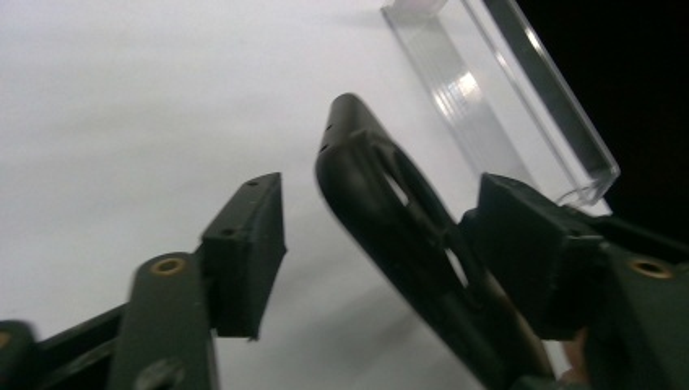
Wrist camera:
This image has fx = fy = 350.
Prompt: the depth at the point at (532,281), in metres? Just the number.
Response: 0.083

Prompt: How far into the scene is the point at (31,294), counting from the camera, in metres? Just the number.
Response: 0.139

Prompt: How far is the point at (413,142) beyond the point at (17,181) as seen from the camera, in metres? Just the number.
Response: 0.149

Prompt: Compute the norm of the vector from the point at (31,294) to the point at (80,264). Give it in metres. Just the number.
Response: 0.018

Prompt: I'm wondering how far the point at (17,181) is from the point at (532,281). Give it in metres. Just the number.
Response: 0.197

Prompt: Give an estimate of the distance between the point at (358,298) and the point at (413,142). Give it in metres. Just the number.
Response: 0.144

